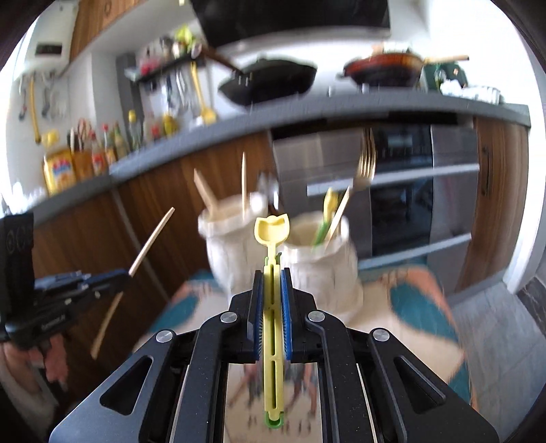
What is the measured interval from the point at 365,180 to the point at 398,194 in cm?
31.4

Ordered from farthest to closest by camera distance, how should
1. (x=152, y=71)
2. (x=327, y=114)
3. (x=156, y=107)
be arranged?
(x=156, y=107)
(x=152, y=71)
(x=327, y=114)

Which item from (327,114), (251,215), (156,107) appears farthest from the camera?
(156,107)

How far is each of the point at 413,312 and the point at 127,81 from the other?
4.642 ft

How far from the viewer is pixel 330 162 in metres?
0.428

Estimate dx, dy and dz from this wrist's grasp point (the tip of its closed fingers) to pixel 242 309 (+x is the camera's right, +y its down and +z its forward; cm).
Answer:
(-1.4, 0.1, -4.3)

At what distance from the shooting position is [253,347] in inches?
2.60

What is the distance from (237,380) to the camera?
0.619 feet

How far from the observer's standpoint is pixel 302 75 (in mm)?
543

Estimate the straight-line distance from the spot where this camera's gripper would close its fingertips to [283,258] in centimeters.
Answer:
8.3

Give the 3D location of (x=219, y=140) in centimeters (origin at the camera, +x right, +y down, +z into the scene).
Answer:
(-11.7, -18.6, 42.5)

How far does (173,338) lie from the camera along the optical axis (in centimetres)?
6.3

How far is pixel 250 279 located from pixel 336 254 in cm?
9.3

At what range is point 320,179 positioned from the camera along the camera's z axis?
1.464 ft

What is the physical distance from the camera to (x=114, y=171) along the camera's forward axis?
1.438 feet

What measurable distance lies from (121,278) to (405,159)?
0.557m

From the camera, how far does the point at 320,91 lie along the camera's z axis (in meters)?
0.818

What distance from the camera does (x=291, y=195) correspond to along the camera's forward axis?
46.7 centimetres

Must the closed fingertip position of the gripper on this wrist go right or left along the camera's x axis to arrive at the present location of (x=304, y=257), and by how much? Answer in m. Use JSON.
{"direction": "right", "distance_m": 0.028}

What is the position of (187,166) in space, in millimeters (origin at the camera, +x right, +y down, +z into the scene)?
(-202, -138, 454)

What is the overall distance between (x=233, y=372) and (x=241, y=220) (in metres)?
0.178

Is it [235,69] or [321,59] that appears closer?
[235,69]

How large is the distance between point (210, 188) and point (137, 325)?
45.8cm

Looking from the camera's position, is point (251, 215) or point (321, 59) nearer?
point (251, 215)

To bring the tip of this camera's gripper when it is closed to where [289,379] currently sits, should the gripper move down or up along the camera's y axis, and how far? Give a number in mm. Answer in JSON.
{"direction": "down", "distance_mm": 129}

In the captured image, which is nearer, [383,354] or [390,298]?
[383,354]

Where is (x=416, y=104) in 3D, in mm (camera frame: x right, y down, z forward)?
(314, -265, 323)
